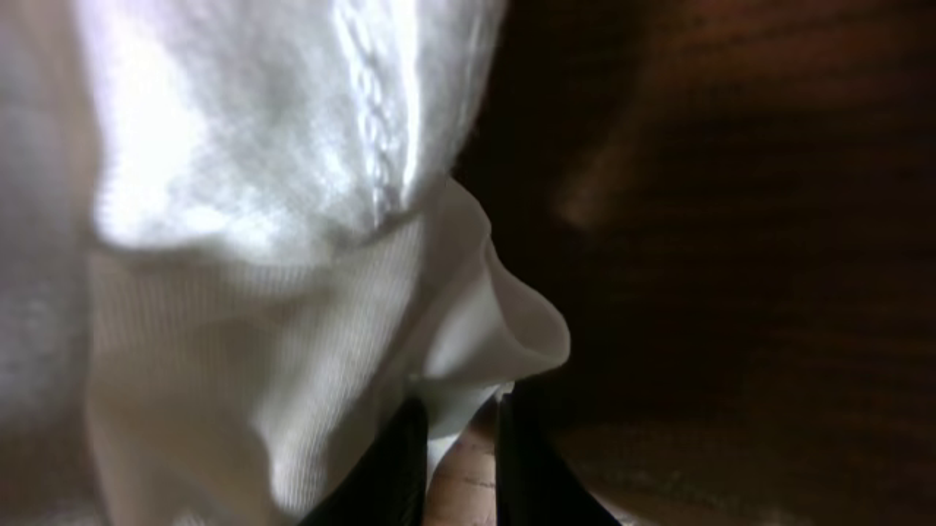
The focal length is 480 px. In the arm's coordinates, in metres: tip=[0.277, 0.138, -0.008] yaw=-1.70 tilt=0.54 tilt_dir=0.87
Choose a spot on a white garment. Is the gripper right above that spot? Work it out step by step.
White garment: at (307, 297)
Spot straight below the gripper: (468, 429)
Error right in the picture ≈ -0.036 m
Error up in the picture ≈ 0.025 m
Picture right, in the arm's axes = (cos(yaw), sin(yaw)) = (cos(-1.70), sin(-1.70)) = (-0.129, -0.992)
Picture up, in the arm's axes = (-sin(yaw), cos(yaw)) = (0.992, -0.129)
Move = error right × picture right + error up × picture up = -0.036 × (-0.129, -0.992) + 0.025 × (0.992, -0.129) = (0.029, 0.032) m
New position = tip + move = (0.277, 0.138) + (0.029, 0.032) = (0.306, 0.170) m
Distance to move = √(0.029² + 0.032²) = 0.043 m
Lined up (within 0.02 m)? 0.043 ≥ 0.02, so no
